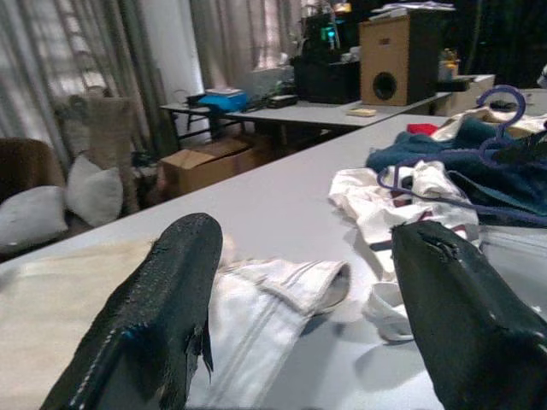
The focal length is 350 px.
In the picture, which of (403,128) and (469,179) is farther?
(403,128)

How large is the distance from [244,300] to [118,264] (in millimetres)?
102

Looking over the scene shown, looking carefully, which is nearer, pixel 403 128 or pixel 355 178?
pixel 355 178

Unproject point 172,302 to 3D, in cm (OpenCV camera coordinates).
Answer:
(-1.9, 1.8, 6.4)

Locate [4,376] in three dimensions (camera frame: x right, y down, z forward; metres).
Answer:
(-0.147, 0.091, 0.186)

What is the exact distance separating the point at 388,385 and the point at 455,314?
261 mm

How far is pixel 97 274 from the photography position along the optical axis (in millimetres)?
255

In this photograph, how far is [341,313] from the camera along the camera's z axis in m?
0.363

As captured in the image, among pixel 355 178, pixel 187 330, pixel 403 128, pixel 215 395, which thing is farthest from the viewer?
pixel 403 128

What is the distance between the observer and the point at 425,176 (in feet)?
1.751

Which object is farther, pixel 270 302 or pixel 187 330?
pixel 270 302

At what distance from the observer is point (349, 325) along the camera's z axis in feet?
1.140

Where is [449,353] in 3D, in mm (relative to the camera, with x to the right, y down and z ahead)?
(36, 30, 70)

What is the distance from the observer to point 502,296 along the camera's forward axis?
0.208 feet

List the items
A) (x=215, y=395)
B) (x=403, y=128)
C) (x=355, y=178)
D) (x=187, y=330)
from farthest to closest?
1. (x=403, y=128)
2. (x=355, y=178)
3. (x=215, y=395)
4. (x=187, y=330)

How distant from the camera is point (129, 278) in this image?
0.069 m

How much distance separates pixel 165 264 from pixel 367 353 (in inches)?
11.65

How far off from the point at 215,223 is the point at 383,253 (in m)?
0.388

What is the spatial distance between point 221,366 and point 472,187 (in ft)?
1.511

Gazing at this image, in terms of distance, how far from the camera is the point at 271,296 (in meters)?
0.285

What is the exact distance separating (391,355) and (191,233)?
0.291m

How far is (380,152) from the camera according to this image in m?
0.681

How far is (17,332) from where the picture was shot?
0.214 metres
